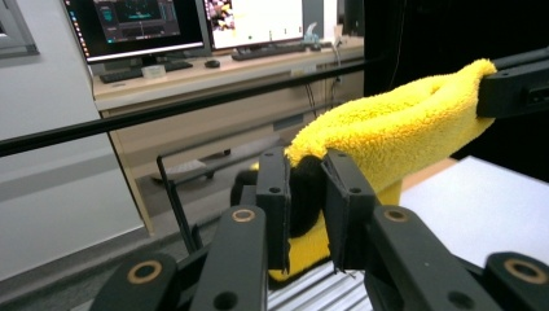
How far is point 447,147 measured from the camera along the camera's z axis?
0.159 metres

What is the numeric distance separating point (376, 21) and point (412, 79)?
387 mm

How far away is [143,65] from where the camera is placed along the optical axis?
1605mm

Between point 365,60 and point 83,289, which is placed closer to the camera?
point 83,289

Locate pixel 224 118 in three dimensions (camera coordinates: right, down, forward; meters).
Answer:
(-0.261, -0.192, 1.460)

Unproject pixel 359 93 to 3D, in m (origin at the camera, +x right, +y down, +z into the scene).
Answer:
(0.548, -0.401, 1.823)

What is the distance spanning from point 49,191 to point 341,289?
4.109 feet

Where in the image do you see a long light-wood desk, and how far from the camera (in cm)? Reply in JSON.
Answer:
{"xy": [220, 71], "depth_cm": 135.2}

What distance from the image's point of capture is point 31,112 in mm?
1014

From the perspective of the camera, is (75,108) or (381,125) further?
(75,108)

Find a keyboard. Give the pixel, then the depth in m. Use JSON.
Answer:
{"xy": [272, 51], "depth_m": 1.665}

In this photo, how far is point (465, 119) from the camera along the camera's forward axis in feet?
0.490

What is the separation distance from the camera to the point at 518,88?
5.51 inches

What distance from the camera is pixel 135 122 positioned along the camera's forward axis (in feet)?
3.052

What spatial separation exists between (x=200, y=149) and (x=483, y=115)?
1394 mm

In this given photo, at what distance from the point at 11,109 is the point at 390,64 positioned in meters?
1.614

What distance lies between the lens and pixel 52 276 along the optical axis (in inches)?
48.90

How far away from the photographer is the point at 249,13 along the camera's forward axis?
5.436 feet

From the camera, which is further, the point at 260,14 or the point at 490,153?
the point at 260,14
